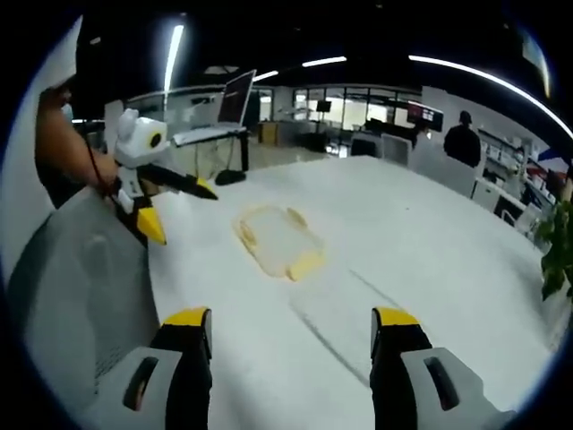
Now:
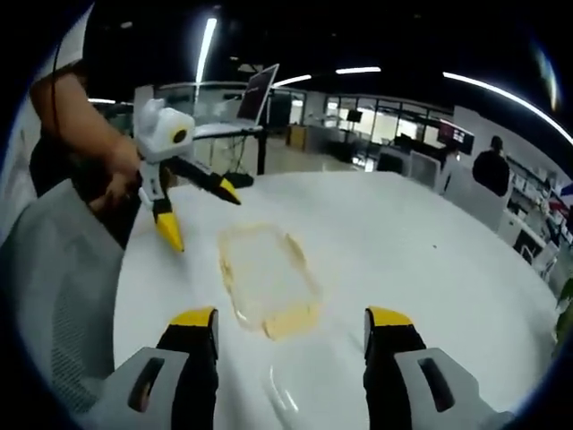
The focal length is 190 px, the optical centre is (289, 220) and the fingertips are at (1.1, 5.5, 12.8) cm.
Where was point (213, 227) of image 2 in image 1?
[225, 214]
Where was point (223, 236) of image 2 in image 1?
[236, 219]
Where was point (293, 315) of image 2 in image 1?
[306, 262]
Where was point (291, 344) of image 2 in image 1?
[310, 281]
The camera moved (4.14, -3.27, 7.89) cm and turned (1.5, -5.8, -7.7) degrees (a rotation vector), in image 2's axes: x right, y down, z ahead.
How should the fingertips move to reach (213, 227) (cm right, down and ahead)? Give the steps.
Match in image 1: (225, 214)
Lens distortion: small
Without the rotation = (225, 214) rotated by (-1.5, 5.8, 7.7) degrees = (247, 212)
Disparity in x = 247 − 213 = 34 px
Pixels from centre = 247 − 289 = -42 px
Depth = (focal length × move right − pixels from centre × move ahead) ÷ disparity = (190 × 4.14 − (-42) × 7.89) ÷ 34 = (786.6 − (-331.38)) ÷ 34 = 1117.98 ÷ 34 = 32.9 cm
Right of the camera ≈ -14.0 cm
Down from the camera ≈ 1.4 cm
Offset = (right, down, depth) − fingertips = (-14.0, 1.4, 32.9) − (1.1, 5.5, 12.8) = (-15.1, -4.1, 20.1) cm
Between the fingers? no
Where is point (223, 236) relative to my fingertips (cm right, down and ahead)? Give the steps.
Match in image 1: (236, 219)
Lens distortion: small
Without the rotation = (236, 219) rotated by (-1.5, 5.8, 7.7) degrees = (256, 218)
Disparity in x = 256 − 223 = 33 px
Pixels from centre = 256 − 289 = -33 px
Depth = (focal length × move right − pixels from centre × move ahead) ÷ disparity = (190 × 4.14 − (-33) × 7.89) ÷ 33 = (786.6 − (-260.37)) ÷ 33 = 1046.97 ÷ 33 = 31.7 cm
Right of the camera ≈ -11.7 cm
Down from the camera ≈ 2.9 cm
Offset = (right, down, depth) − fingertips = (-11.7, 2.9, 31.7) − (1.1, 5.5, 12.8) = (-12.8, -2.6, 18.9) cm
Between the fingers? no
